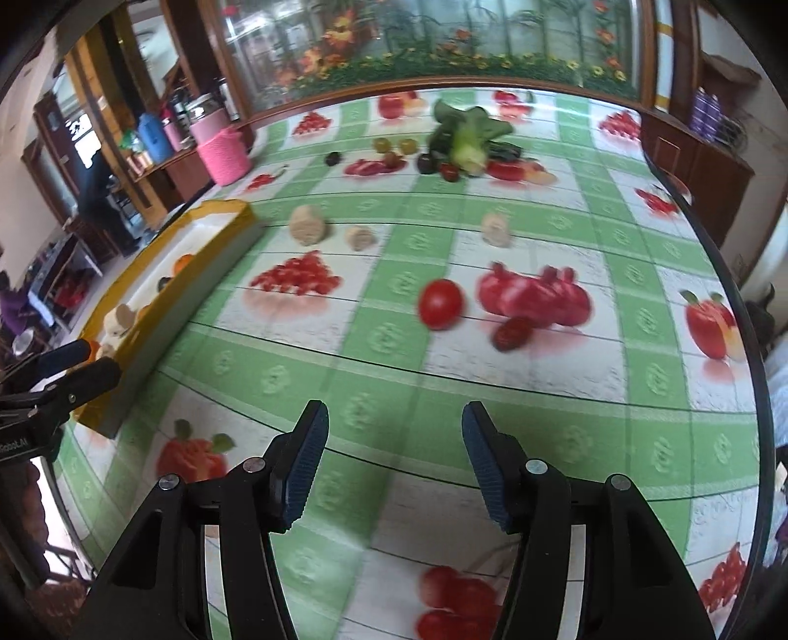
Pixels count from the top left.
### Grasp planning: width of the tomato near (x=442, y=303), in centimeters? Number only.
3.1

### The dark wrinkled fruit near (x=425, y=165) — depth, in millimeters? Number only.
316

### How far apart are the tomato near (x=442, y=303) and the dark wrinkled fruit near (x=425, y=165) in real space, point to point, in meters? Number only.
0.221

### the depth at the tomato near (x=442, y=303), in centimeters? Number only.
18.2

